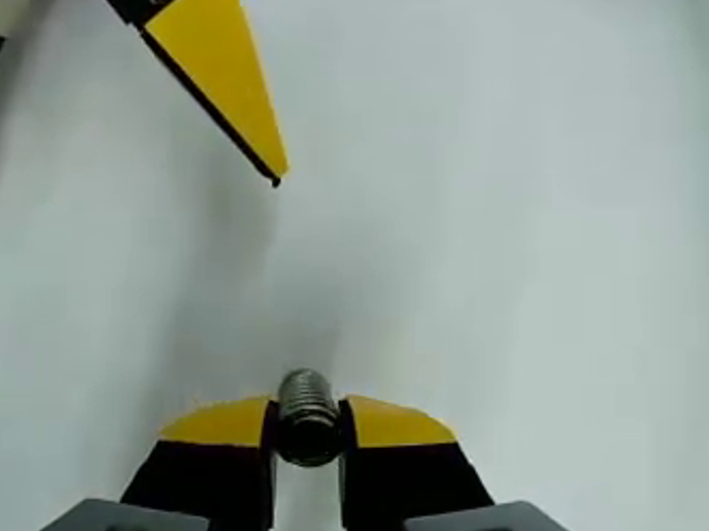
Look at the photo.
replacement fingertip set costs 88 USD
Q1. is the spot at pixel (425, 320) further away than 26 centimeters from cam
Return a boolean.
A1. false

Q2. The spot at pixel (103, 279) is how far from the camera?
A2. That's 13.8 centimeters.

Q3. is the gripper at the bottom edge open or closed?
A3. It's closed on a small ridged metal part.

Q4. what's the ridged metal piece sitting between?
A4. It's between the two yellow-and-black fingers at the bottom of the view.

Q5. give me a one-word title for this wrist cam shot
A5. Grasp

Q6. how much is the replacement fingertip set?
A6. 88 USD

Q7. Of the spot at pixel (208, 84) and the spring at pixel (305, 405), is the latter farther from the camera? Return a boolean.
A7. true

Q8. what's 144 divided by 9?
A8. 16

